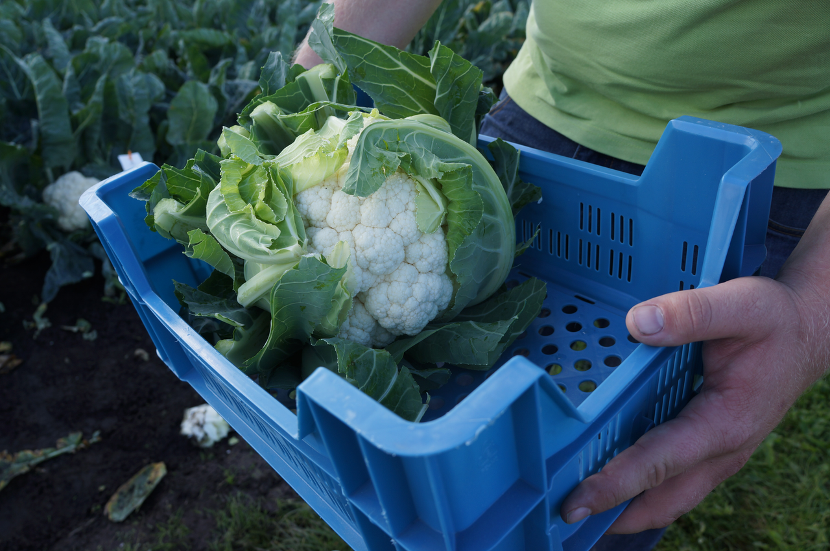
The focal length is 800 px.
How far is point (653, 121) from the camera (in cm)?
78.9
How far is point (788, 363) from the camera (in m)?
0.625
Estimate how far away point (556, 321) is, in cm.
80.9
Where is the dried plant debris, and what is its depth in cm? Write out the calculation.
Position in the image: (135, 491)
Endpoints: (107, 518), (163, 463)
Size in pixels = √((163 − 107)² + (518 − 463)²) = 78 px
True size ≈ 10.5 cm
Depth = focal length × true size ÷ size in pixels = 800 × 10.5 ÷ 78 = 107.7 cm
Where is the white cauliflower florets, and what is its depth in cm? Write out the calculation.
Position in the image: (381, 255)
Endpoints: (336, 174), (419, 331)
Size in pixels = √((419 − 336)² + (331 − 174)²) = 178 px
True size ≈ 15.8 cm
Depth = focal length × true size ÷ size in pixels = 800 × 15.8 ÷ 178 = 71.0 cm
